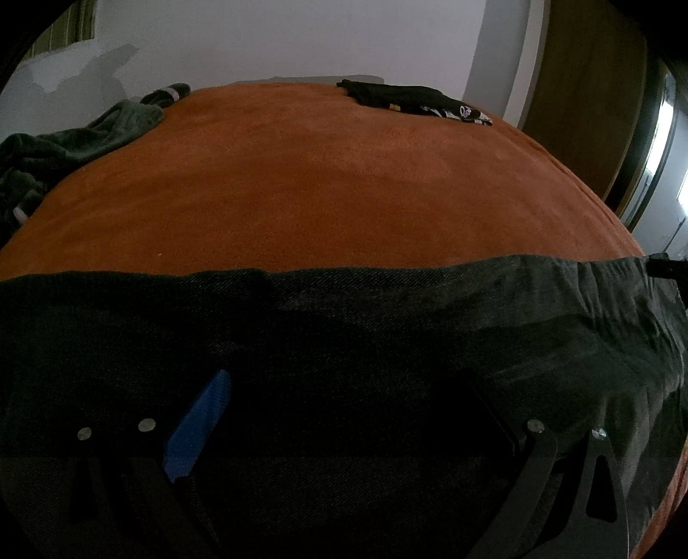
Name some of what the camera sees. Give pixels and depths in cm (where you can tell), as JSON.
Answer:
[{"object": "folded black garment", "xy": [413, 100], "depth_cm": 45.0}, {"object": "orange bed", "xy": [327, 181], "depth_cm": 21.4}, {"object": "wooden door", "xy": [594, 95]}]

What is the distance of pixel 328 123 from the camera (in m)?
0.317

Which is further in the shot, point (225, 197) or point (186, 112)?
point (186, 112)

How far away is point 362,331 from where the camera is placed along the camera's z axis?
11.6cm

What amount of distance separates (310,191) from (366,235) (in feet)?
0.215

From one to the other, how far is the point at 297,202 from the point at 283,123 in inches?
8.24

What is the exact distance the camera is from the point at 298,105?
14.71 inches

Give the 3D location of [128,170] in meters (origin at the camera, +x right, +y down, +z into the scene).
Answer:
(-0.268, -0.152, 0.225)

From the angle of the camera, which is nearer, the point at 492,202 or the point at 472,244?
the point at 472,244

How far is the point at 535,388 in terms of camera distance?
108 millimetres

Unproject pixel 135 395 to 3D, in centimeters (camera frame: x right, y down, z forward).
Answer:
(-10.2, 5.1, 9.4)

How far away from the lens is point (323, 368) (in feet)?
0.357

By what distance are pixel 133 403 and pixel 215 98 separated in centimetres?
60.4

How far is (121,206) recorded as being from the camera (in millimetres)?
180

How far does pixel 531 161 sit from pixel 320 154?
15.95 inches

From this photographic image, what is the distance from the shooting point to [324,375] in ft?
0.353

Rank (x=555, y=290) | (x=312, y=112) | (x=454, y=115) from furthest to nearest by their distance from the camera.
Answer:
(x=454, y=115) > (x=312, y=112) > (x=555, y=290)

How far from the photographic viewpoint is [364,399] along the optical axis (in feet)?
0.338
